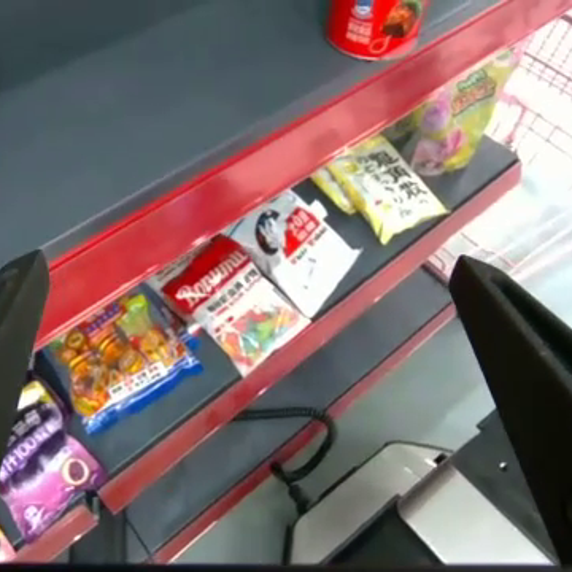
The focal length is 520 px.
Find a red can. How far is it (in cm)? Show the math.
Location: (371, 24)
Edge pixels: (328, 30), (418, 30)
Apparent span = 418 - 328 = 90 px
True span: about 6.2 cm
Depth = focal length * true span / apparent span = 520 * 6.2 / 90 = 35.8 cm
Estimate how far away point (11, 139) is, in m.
0.34
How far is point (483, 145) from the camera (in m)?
0.92
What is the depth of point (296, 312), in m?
0.74
